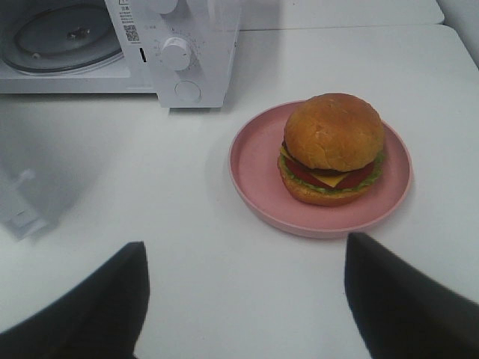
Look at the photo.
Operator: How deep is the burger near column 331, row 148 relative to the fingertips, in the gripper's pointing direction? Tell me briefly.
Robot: Looks like 24.9 centimeters.
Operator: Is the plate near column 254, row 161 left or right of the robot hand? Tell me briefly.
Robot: The plate near column 254, row 161? right.
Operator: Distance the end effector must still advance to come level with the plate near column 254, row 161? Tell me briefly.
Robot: 34.2 centimeters along the approach axis.
